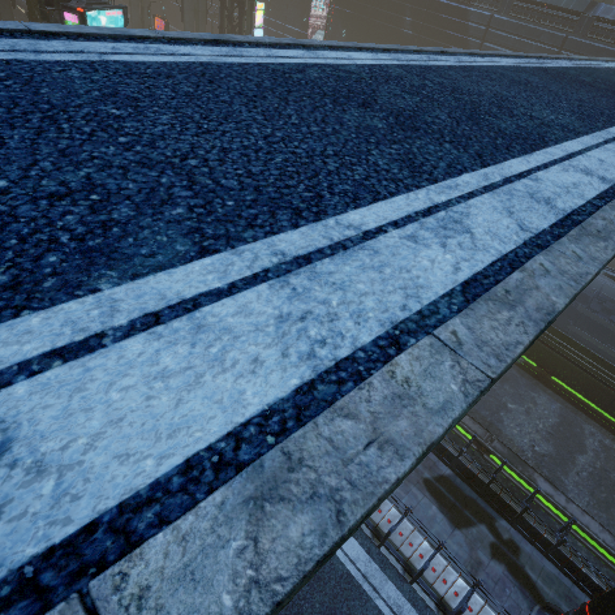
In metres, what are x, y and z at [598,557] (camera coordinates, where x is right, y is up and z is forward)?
(10.06, -8.56, 14.26)

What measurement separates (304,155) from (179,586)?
242cm

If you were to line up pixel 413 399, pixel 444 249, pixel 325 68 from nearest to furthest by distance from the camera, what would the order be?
pixel 413 399 → pixel 444 249 → pixel 325 68

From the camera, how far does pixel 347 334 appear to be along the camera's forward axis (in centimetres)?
158

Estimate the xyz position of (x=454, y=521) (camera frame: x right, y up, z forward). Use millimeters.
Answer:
(4726, -6819, 13458)

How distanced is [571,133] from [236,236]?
15.2 ft

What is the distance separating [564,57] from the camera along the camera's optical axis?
38.2 ft

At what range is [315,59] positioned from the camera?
16.7 feet

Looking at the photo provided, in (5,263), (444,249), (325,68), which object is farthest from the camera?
(325,68)

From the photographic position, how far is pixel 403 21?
35.4 metres

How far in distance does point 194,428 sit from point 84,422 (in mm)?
278

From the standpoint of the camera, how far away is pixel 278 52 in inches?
195

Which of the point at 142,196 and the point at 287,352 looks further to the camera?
the point at 142,196

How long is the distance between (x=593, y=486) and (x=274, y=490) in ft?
66.6

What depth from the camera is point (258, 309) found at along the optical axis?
5.13 ft

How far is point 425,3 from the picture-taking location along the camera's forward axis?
3342 centimetres

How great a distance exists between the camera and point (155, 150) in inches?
94.6

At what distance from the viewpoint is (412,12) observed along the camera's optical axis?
3450 centimetres

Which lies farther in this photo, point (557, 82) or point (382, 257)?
point (557, 82)

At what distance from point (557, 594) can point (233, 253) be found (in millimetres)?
15649

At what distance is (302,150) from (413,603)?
13079 millimetres

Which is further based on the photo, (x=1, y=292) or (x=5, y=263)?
(x=5, y=263)

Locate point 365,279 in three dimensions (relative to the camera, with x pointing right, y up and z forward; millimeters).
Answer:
(258, 127, 1809)
